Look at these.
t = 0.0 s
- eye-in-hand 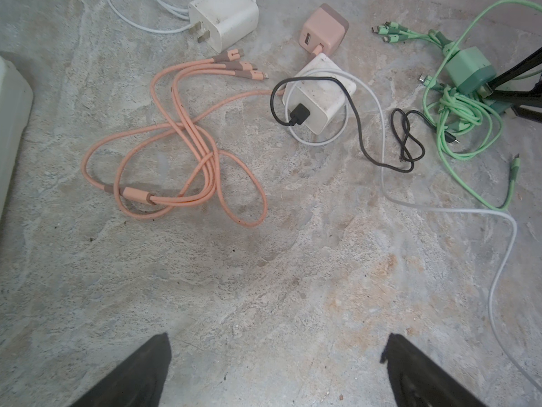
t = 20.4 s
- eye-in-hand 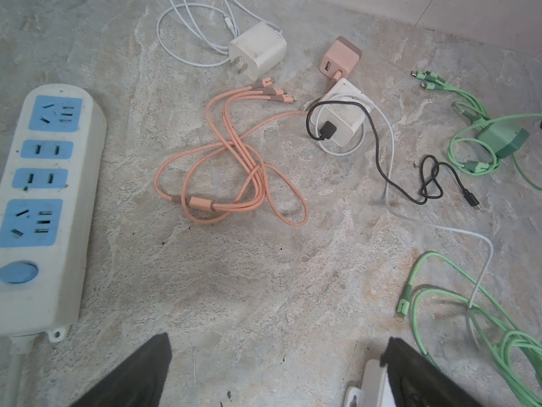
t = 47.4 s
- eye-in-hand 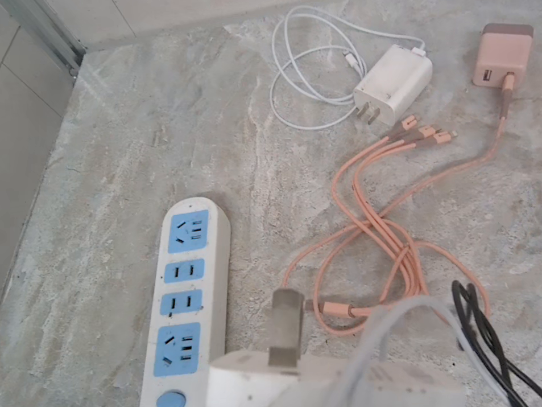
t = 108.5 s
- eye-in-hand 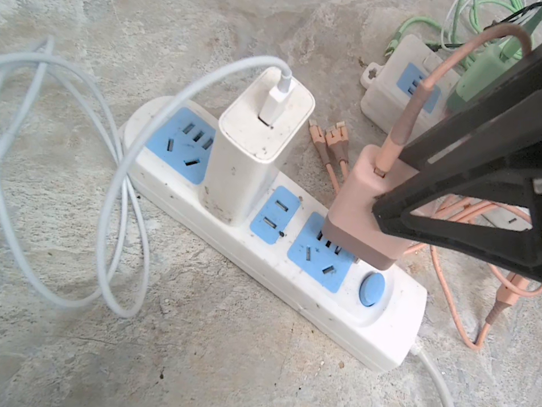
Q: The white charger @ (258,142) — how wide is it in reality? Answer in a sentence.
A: The white charger @ (258,142) is roughly 1.0 in across.
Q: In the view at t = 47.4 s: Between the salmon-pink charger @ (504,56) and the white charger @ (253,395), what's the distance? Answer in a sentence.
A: The distance separating the salmon-pink charger @ (504,56) and the white charger @ (253,395) is roughly 14.0 in.
